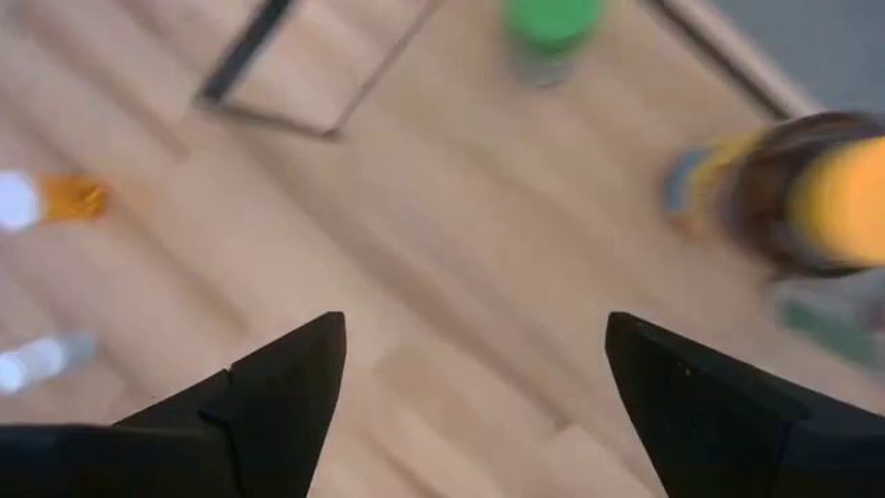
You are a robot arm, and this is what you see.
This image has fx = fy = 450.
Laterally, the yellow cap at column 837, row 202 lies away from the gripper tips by 13.0 centimeters to the right.
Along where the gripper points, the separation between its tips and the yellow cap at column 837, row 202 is 5.8 centimeters.
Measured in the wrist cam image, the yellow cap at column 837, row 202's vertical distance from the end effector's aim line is 1.7 centimeters up.
